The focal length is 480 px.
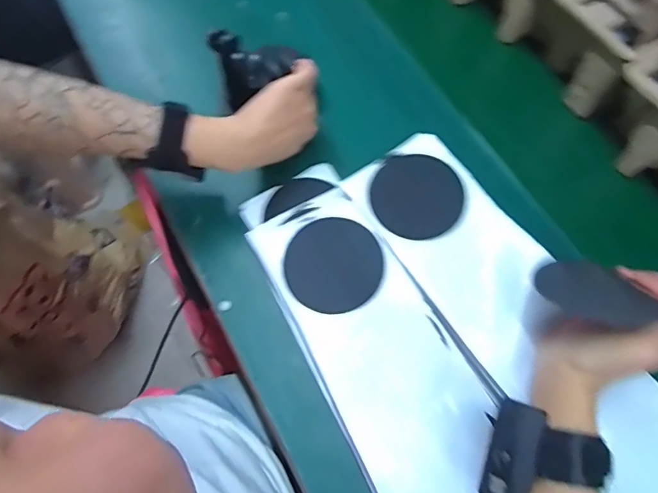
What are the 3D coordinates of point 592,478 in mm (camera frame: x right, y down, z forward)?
(179, 158, 328)

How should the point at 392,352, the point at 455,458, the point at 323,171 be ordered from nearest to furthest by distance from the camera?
the point at 455,458 → the point at 392,352 → the point at 323,171

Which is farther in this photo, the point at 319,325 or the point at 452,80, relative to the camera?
the point at 452,80

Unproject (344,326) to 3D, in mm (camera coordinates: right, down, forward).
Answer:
(14, 72, 428)

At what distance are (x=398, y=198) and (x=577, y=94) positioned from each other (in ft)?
0.872

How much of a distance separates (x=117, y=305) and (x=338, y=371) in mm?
845

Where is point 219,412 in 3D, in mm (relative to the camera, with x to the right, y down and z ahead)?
(-119, 181, 523)

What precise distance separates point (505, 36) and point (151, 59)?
17.81 inches

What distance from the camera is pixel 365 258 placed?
1.459 feet

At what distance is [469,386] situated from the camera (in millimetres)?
389

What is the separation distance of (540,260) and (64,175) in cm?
124.2

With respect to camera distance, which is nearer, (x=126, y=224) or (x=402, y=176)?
(x=402, y=176)

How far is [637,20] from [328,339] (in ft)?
1.612

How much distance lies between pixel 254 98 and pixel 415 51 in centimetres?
39.6

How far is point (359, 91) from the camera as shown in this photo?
695mm

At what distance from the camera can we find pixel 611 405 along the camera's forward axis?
46.5 centimetres

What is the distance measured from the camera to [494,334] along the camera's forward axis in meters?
0.411

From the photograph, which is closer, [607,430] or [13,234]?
[607,430]

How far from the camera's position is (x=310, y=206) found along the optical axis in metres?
0.492

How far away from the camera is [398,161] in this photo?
1.562 ft

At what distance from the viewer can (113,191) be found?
133.4 cm

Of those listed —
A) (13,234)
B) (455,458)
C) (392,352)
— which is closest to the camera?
(455,458)

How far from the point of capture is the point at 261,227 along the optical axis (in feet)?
1.597
